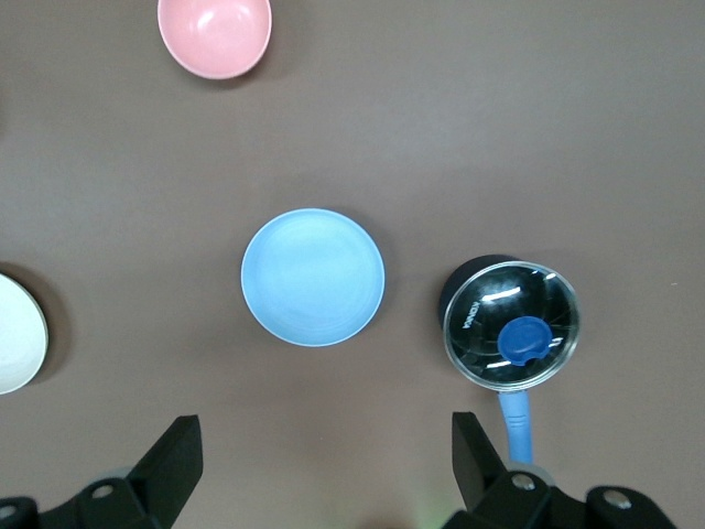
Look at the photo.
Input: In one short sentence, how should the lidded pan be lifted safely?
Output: Grip the pan firmly by its handle and keep it level so that the lid does not slide off.
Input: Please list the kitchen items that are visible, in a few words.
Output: Pink bowl, blue plate, white dish, lidded pan.
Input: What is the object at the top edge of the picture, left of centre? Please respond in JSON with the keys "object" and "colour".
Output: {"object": "bowl", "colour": "pink"}
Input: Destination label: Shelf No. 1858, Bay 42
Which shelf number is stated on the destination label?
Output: Shelf No. 1858
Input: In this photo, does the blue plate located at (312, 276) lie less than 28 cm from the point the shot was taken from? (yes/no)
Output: no
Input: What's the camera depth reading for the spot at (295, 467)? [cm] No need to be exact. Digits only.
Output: 68
